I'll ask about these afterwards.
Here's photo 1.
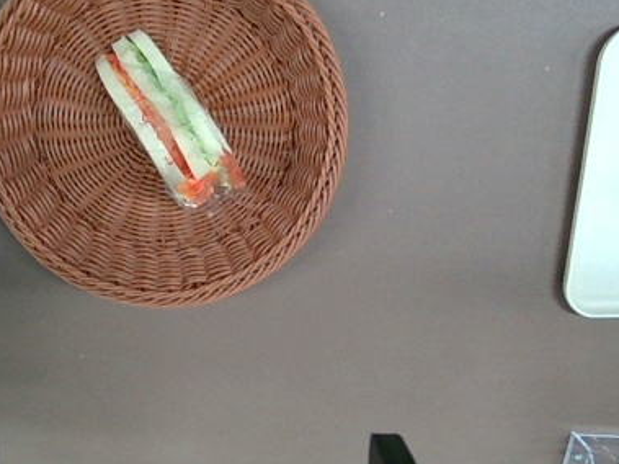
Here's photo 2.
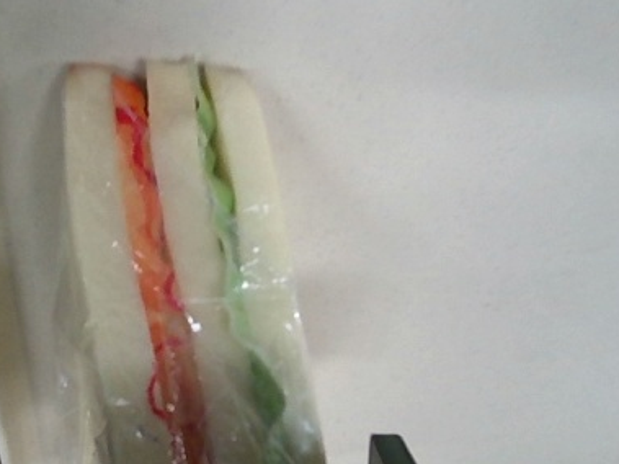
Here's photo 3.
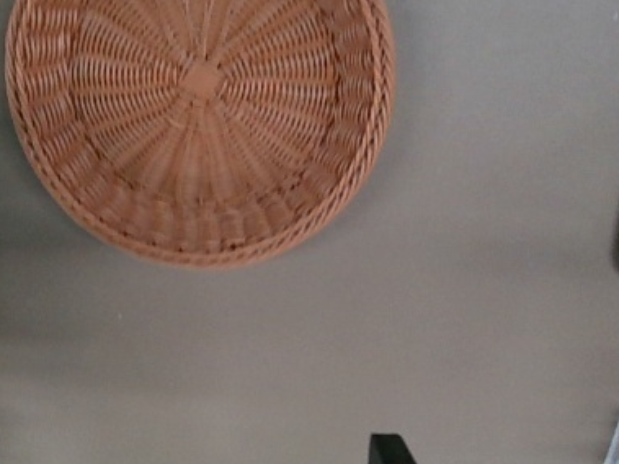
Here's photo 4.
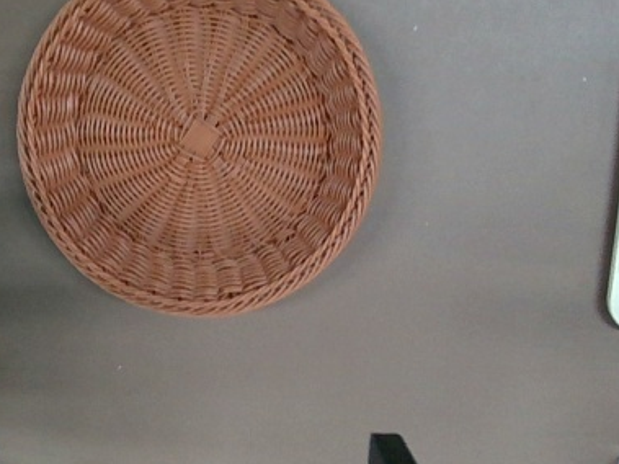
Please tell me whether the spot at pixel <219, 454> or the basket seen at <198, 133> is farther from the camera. Seen from the camera, of the spot at pixel <219, 454> and the basket seen at <198, 133> the further one is the spot at pixel <219, 454>.
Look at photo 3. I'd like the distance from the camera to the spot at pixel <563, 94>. The spot at pixel <563, 94> is at a depth of 545 mm.
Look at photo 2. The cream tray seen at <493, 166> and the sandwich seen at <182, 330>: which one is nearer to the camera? Out of the cream tray seen at <493, 166> and the sandwich seen at <182, 330>, closest to the camera is the sandwich.
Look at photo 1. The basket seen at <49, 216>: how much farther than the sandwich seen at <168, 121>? The depth gap between the sandwich seen at <168, 121> and the farther basket seen at <49, 216> is 75 mm.
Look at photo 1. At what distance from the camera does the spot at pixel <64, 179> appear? The spot at pixel <64, 179> appears at a camera distance of 525 mm.
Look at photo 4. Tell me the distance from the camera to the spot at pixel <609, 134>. Measured from the camera, the spot at pixel <609, 134> is 579 mm away.
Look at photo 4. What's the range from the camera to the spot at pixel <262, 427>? The z-distance from the camera to the spot at pixel <262, 427> is 621 mm.
